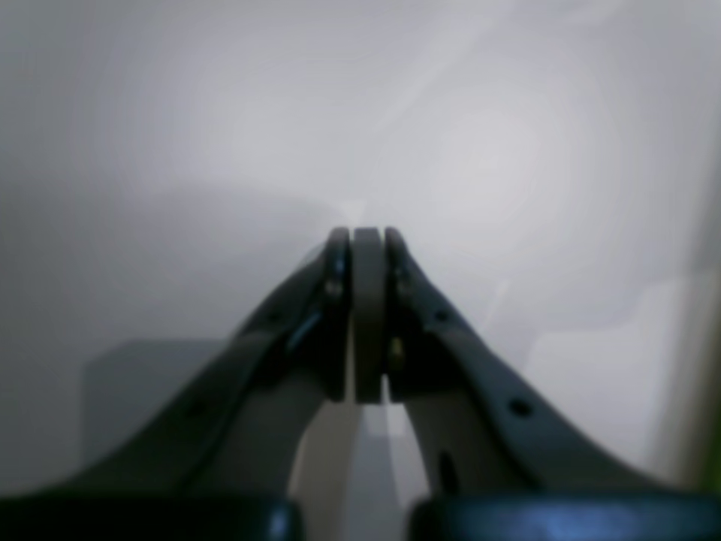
[INFO] nearer of the spot at pixel (283, 438) and the spot at pixel (395, 196): spot at pixel (283, 438)
[INFO] the spot at pixel (47, 127) range from camera (centimeters): 12.3
[INFO] 3D distance between the spot at pixel (375, 154) and the spot at pixel (283, 438) (centimeters): 8.4
[INFO] lens-to-spot at pixel (471, 429) distance (centimeters): 6.5
[INFO] distant one of the spot at pixel (375, 154), the spot at pixel (309, 367): spot at pixel (375, 154)
[INFO] the spot at pixel (307, 388) depth value (centimeters): 9.0
